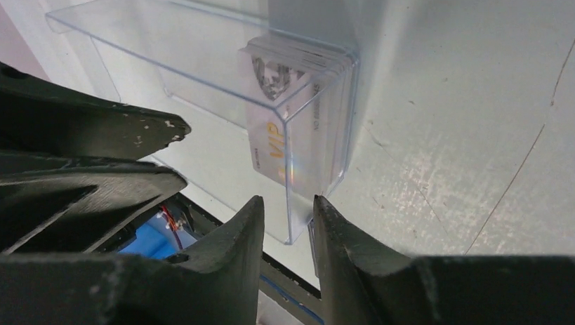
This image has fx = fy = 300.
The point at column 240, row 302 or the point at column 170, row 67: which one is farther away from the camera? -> the point at column 170, row 67
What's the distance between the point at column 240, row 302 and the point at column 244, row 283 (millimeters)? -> 6 mm
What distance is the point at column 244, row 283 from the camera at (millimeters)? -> 79 mm
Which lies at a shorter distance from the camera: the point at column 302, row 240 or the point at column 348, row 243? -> the point at column 348, row 243
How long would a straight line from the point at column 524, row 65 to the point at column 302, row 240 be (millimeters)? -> 233 mm
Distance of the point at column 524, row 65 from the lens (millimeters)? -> 108 mm
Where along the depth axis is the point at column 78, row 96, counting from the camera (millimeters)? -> 149 mm
